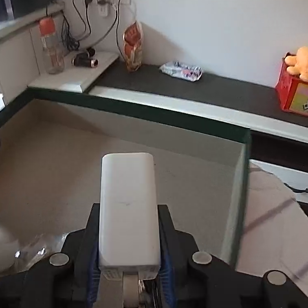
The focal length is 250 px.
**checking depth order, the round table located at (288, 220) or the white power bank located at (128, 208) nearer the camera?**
The white power bank is nearer.

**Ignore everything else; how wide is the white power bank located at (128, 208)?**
Just about 0.021 metres.

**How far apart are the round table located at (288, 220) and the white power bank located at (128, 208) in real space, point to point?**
Around 0.206 metres, point to point.

